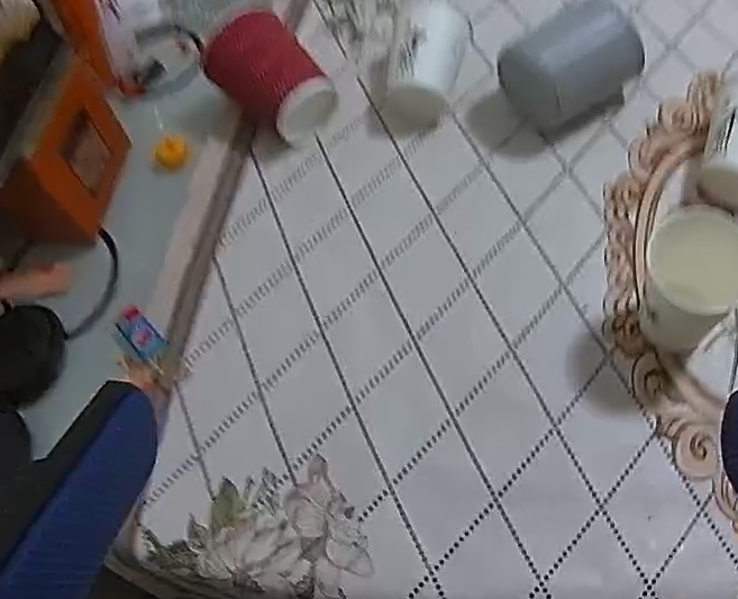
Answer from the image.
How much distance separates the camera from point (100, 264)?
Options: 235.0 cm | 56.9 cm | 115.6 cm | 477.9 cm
56.9 cm
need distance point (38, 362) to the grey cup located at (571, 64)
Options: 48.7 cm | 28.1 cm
48.7 cm
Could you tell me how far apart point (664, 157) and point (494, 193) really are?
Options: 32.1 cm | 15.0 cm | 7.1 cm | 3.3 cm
15.0 cm
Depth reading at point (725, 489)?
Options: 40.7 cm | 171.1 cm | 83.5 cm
40.7 cm
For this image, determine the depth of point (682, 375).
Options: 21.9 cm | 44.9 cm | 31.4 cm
44.9 cm
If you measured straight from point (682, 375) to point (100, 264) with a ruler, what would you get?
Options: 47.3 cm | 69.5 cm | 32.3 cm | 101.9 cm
47.3 cm
